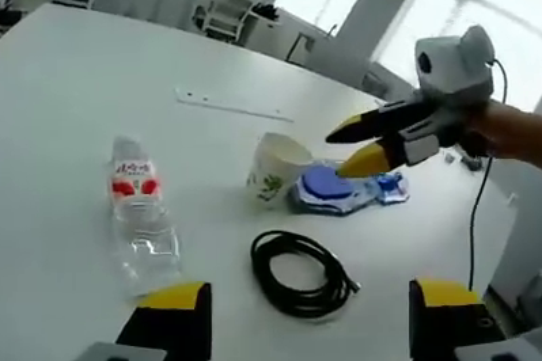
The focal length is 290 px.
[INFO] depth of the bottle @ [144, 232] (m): 0.193
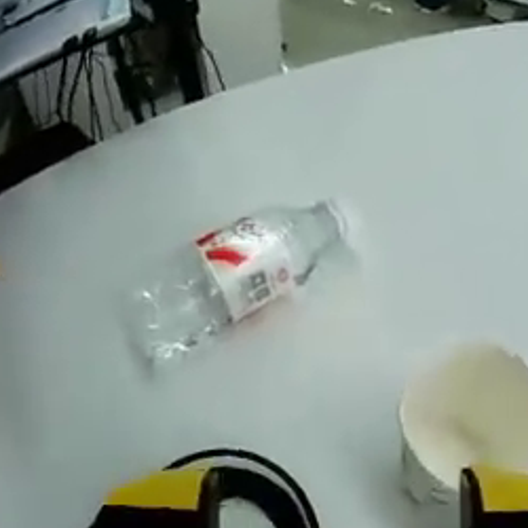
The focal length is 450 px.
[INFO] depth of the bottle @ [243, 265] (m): 0.274
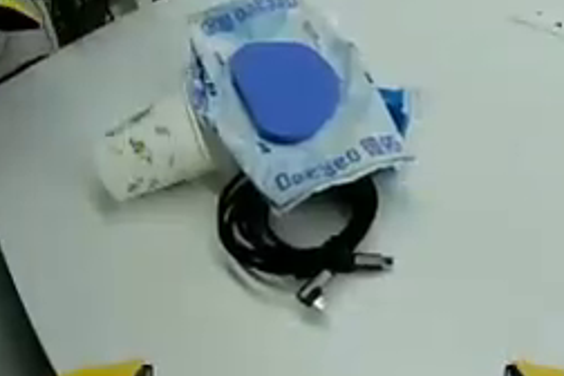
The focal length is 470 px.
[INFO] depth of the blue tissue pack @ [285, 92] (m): 0.351
